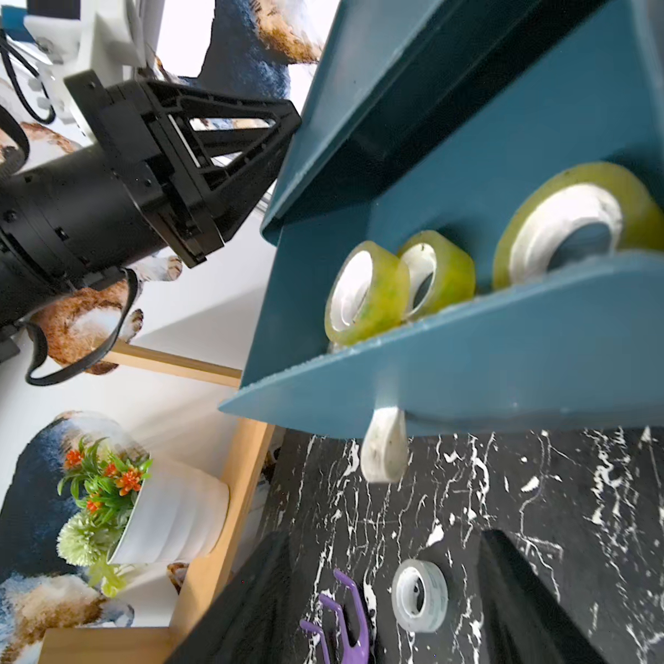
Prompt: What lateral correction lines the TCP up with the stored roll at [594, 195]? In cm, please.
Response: It's 5.9 centimeters to the right.

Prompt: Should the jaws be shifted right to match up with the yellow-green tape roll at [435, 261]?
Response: Yes

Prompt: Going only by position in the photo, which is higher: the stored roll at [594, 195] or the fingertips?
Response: The stored roll at [594, 195] is higher in the photo.

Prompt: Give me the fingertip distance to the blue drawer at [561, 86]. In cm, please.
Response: About 17.3 centimeters straight-line.

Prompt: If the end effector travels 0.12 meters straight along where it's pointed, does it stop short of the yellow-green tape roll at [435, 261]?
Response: No

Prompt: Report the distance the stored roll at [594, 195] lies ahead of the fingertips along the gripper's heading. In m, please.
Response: Roughly 0.050 meters ahead of the tips.

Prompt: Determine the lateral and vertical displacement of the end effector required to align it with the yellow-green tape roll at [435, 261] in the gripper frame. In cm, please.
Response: Move 2.0 centimeters to the right and 4.5 centimeters up.

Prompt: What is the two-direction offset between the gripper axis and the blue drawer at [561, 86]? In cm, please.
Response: Aligning the claw with the blue drawer at [561, 86] in gripper coordinates takes 7.1 centimeters to the right and 10.6 centimeters up.

